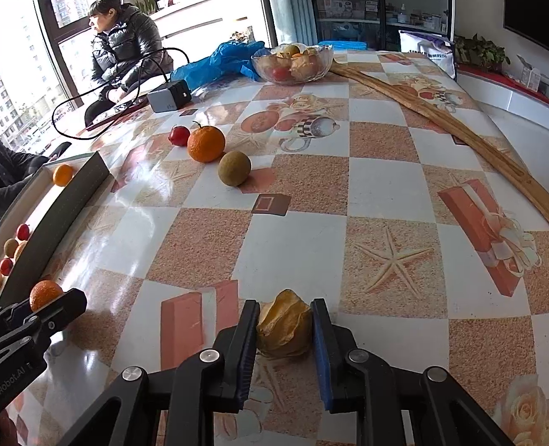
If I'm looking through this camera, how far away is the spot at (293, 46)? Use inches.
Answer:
13.4 in
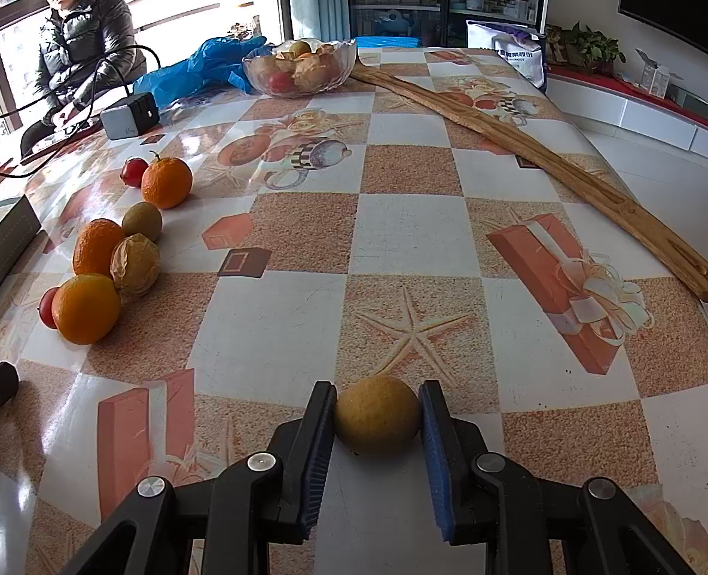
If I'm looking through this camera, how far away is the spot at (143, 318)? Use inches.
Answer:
6.3 in
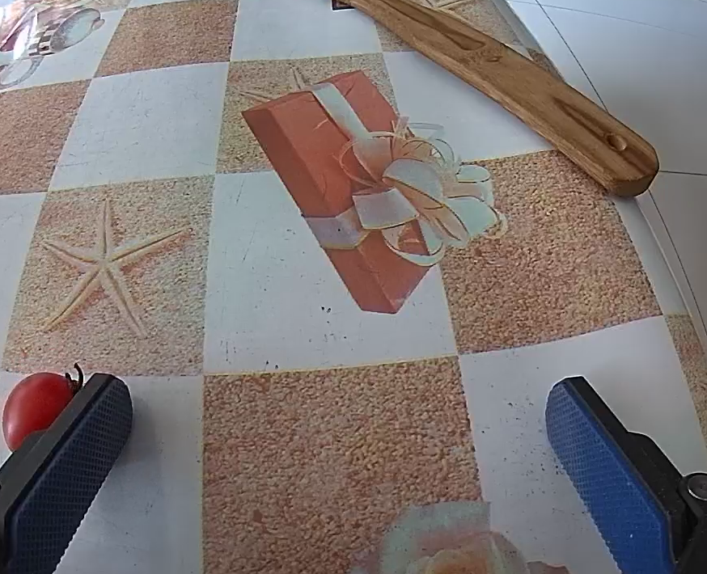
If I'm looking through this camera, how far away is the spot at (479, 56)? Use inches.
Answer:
6.7 in
